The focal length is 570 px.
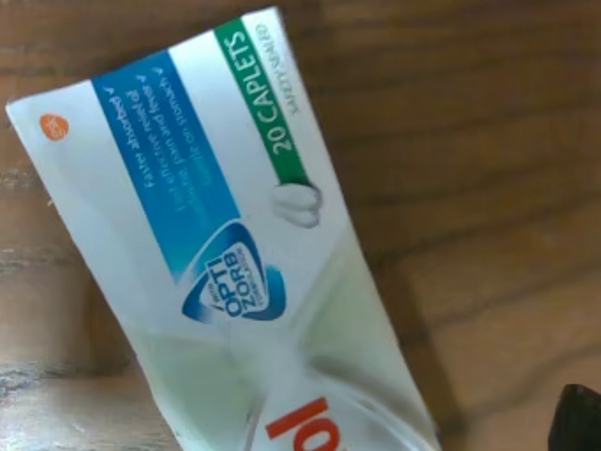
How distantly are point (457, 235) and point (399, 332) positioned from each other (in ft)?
0.09

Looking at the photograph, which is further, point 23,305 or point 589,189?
point 589,189

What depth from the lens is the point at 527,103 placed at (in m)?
0.14

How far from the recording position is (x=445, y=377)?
0.454 feet

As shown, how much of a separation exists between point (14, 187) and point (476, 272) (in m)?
0.11

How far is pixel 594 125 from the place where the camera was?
141 mm

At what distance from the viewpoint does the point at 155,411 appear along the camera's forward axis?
12.8 centimetres

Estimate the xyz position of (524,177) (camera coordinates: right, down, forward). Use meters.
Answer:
(0.053, -0.012, 0.139)

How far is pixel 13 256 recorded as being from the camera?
12.1 cm

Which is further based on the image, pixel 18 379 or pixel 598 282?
pixel 598 282

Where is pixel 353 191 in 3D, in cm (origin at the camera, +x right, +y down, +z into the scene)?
(1.2, -0.8, 13.2)

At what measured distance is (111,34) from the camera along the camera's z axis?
12.2cm

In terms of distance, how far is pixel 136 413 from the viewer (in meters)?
0.13

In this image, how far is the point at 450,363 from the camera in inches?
5.45

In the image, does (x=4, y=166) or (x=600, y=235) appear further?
(x=600, y=235)

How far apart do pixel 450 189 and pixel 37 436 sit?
109mm

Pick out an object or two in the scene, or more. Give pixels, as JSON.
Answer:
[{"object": "white caplet box", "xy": [222, 259]}]

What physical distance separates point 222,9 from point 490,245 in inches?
3.25
